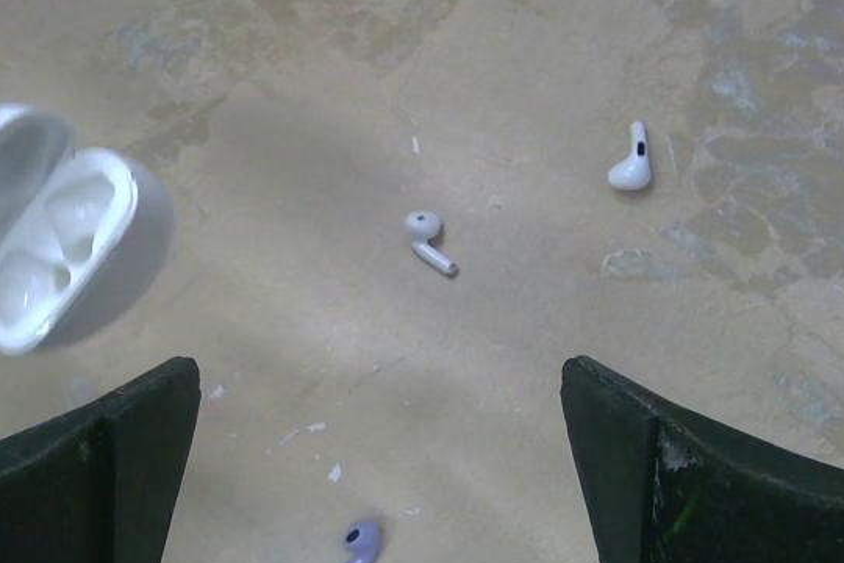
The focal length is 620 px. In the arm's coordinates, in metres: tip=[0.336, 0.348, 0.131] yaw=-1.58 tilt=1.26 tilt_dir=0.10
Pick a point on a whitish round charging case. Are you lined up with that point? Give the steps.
Whitish round charging case: at (55, 230)
Where the gripper would land if lowered straight down: (466, 434)
Error right in the image ≈ -0.051 m
Error up in the image ≈ 0.020 m
Image right, in the arm's axes = (cos(yaw), sin(yaw)) = (cos(-1.58), sin(-1.58)) = (-0.009, -1.000)
Image up, in the arm's axes = (-sin(yaw), cos(yaw)) = (1.000, -0.009)
Move = error right × image right + error up × image up = -0.051 × (-0.009, -1.000) + 0.020 × (1.000, -0.009) = (0.020, 0.051) m
Target = tip + move = (0.336, 0.348) + (0.020, 0.051) = (0.356, 0.399) m
Length of the move = √(0.020² + 0.051²) = 0.055 m
Lined up (within 0.02 m)? 0.055 ≥ 0.02, so no
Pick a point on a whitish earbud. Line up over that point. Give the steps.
Whitish earbud: at (424, 225)
Where the gripper would land if lowered straight down: (466, 434)
Error right in the image ≈ -0.012 m
Error up in the image ≈ 0.089 m
Image right, in the arm's axes = (cos(yaw), sin(yaw)) = (cos(-1.58), sin(-1.58)) = (-0.009, -1.000)
Image up, in the arm's axes = (-sin(yaw), cos(yaw)) = (1.000, -0.009)
Move = error right × image right + error up × image up = -0.012 × (-0.009, -1.000) + 0.089 × (1.000, -0.009) = (0.089, 0.011) m
Target = tip + move = (0.336, 0.348) + (0.089, 0.011) = (0.425, 0.359) m
Length of the move = √(0.089² + 0.011²) = 0.090 m
Lined up before moving (within 0.02 m)? 0.090 ≥ 0.02, so no
